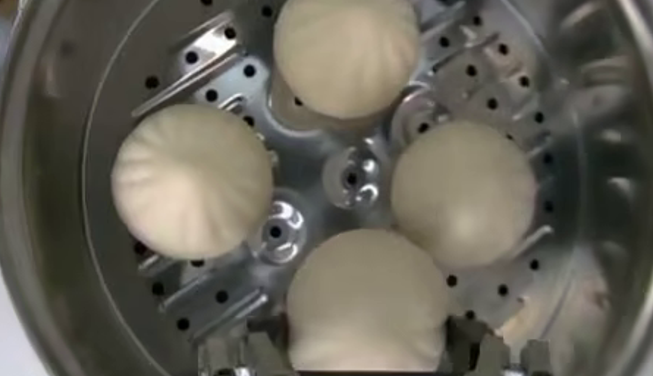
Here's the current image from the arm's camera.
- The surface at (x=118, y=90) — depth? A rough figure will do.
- Roughly 26 cm.
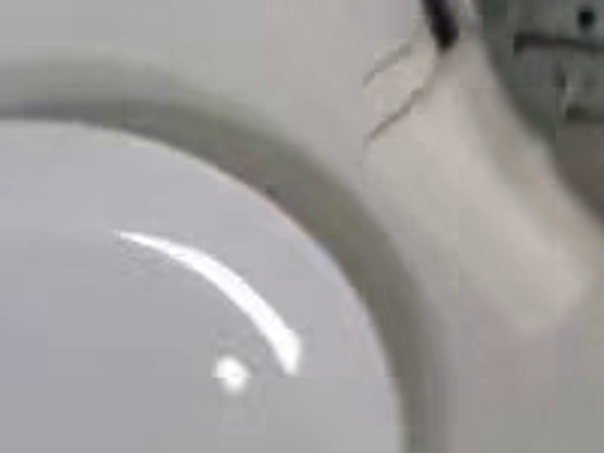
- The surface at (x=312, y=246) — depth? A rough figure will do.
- Roughly 47 cm.
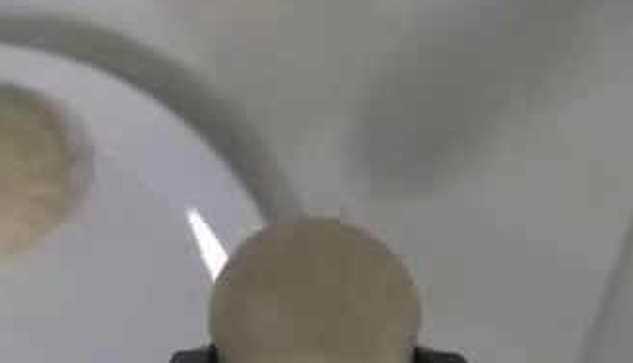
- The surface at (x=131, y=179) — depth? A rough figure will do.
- Roughly 37 cm.
